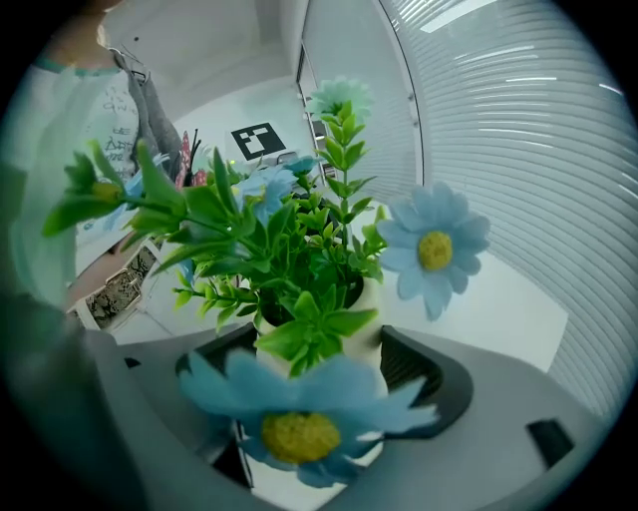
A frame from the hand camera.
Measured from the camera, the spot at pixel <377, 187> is 32.6 inches away.
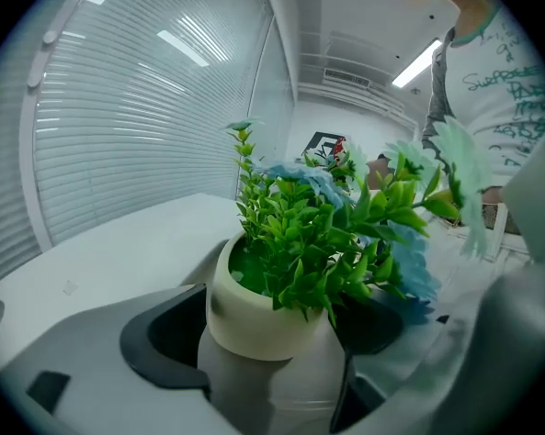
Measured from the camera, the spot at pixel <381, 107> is 81.3 inches away.
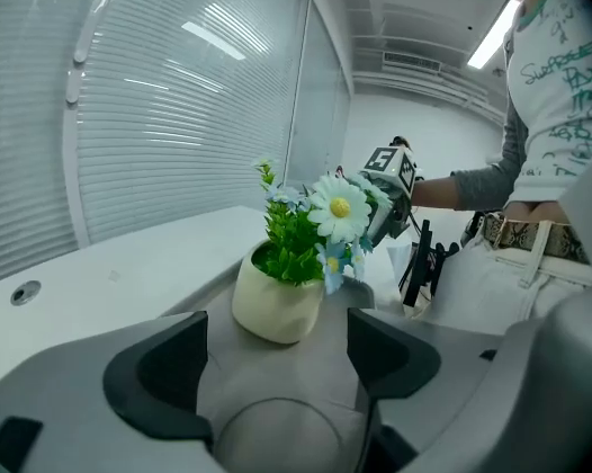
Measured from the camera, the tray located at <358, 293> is 11.0 inches away.
